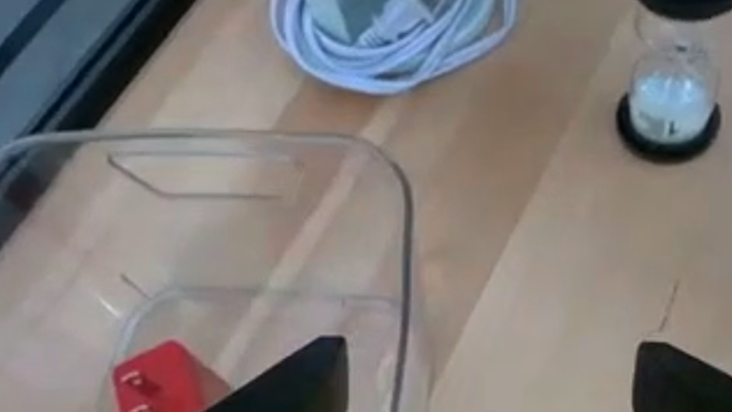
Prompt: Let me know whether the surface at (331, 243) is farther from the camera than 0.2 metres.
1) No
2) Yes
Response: 2

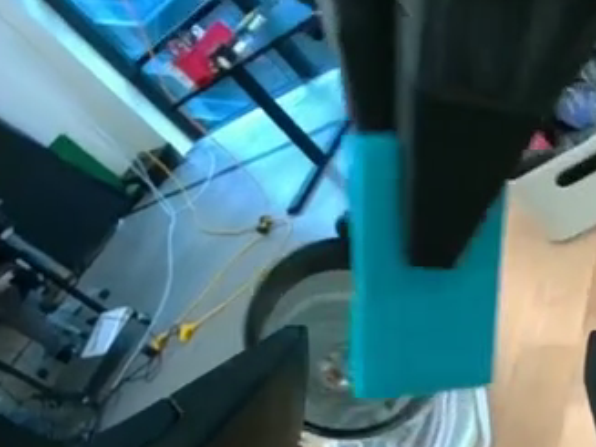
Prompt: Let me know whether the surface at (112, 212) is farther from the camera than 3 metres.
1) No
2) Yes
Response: 2

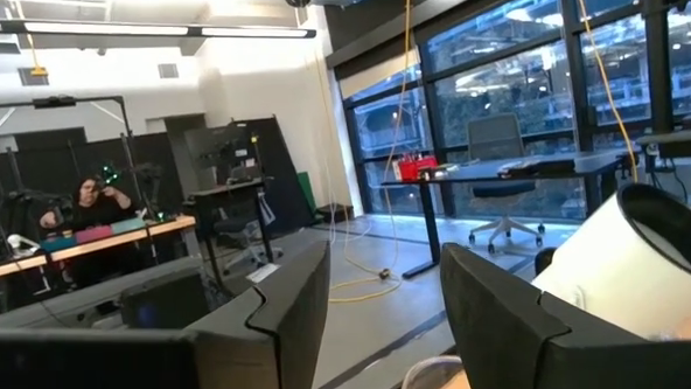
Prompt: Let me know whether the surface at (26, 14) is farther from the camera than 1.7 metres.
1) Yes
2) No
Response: 1

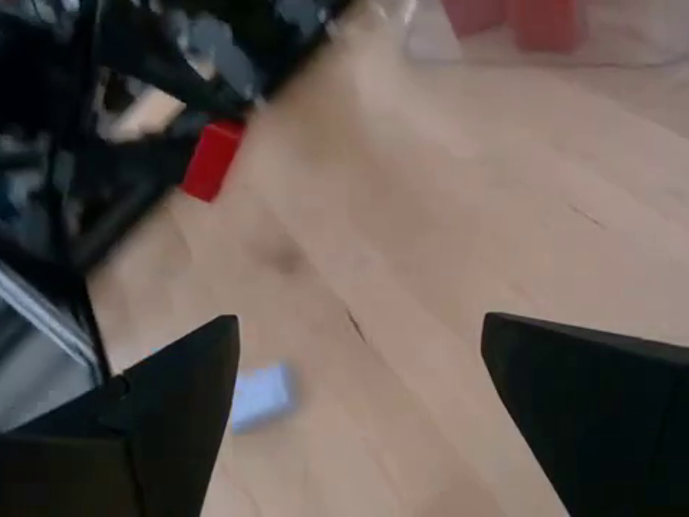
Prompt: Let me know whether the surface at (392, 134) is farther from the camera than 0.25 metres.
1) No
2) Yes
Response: 2

